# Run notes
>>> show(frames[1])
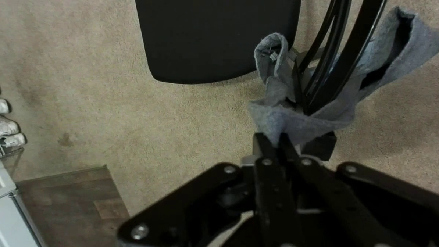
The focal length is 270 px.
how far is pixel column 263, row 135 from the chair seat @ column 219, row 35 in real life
56.1 cm
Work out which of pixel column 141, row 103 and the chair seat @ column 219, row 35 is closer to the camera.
The chair seat @ column 219, row 35
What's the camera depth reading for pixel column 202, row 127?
137.6 cm
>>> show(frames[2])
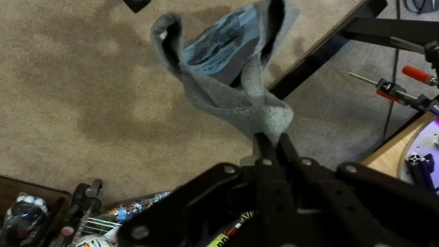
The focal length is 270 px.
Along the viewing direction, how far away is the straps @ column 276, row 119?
15.5 cm
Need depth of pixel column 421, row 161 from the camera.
53.8 cm
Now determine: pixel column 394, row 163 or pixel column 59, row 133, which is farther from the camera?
Pixel column 59, row 133
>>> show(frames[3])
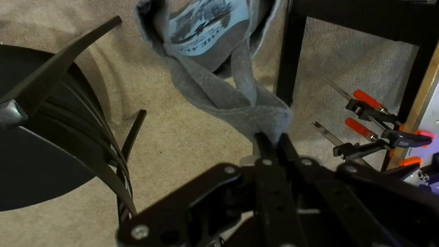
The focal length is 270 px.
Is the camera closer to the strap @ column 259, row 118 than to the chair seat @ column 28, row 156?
Yes
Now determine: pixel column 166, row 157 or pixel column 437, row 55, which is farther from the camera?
Pixel column 166, row 157
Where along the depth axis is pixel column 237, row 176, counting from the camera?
12.0 cm
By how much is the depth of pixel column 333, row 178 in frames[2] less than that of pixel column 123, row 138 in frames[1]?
152.5 cm
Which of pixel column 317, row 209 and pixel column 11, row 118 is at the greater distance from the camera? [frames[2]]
Pixel column 11, row 118
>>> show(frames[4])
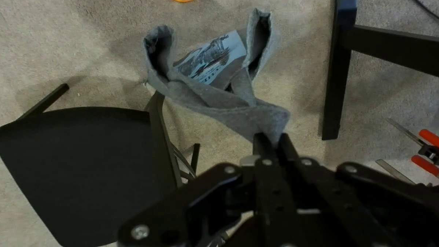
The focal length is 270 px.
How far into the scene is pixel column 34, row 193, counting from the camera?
77.2 cm
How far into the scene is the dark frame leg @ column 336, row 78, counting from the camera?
117.4 cm
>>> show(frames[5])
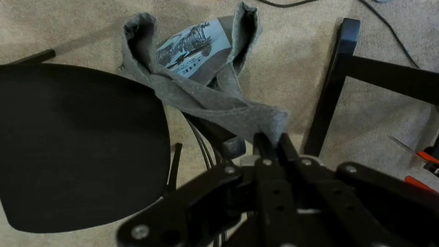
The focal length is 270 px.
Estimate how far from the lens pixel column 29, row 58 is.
83.9 cm
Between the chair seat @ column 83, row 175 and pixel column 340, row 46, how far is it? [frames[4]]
104.9 cm
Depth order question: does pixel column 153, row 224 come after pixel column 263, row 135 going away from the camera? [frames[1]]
No
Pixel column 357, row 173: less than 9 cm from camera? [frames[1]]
No
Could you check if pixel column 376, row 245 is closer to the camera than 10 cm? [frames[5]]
Yes
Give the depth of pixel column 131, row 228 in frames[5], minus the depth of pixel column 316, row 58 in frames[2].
-112.5 cm
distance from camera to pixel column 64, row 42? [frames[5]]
102.1 cm
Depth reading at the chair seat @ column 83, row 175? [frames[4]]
76.1 cm
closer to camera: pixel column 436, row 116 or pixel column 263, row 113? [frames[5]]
Pixel column 263, row 113
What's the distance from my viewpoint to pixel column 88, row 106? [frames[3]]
49.5 cm
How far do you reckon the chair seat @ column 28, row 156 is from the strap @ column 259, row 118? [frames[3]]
77.4 cm
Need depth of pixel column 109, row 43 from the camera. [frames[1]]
144.7 cm
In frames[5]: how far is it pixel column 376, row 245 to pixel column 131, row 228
7.1 cm
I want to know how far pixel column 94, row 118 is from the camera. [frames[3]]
48.9 cm
